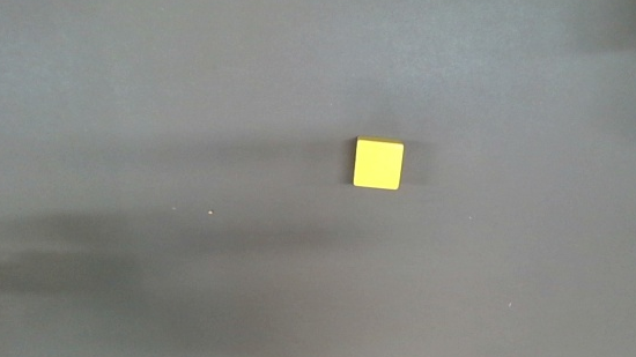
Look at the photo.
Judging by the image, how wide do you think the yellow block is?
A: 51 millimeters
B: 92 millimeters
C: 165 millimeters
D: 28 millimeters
A
